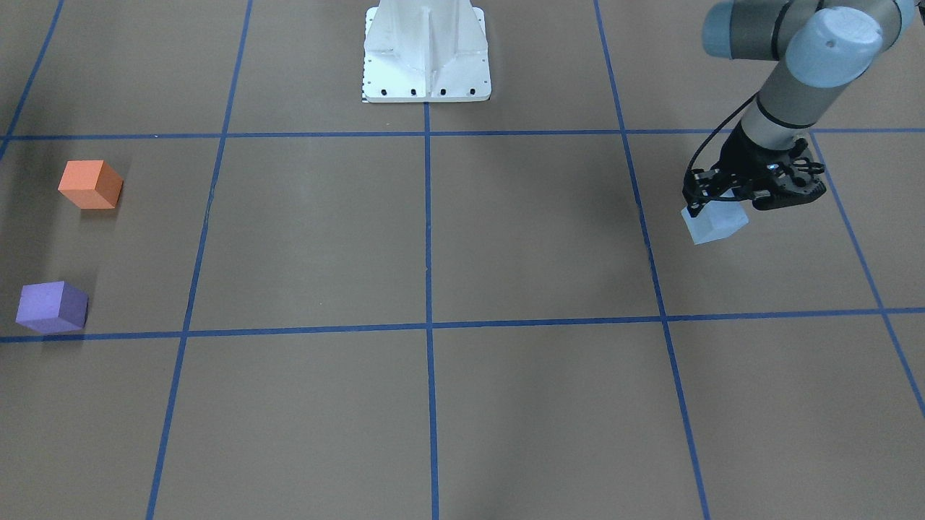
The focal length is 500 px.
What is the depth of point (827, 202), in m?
0.97
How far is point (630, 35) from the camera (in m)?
1.14
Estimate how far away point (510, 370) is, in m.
0.81
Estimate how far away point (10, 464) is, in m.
0.72
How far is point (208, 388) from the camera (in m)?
0.78
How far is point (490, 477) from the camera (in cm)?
74.6
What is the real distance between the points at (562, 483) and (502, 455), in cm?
9.8
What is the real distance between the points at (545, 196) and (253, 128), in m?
0.59
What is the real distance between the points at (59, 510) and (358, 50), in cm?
95.4
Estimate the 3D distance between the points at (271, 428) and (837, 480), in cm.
86.6
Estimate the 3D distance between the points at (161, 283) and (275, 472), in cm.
37.8
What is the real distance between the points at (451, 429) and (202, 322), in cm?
44.0
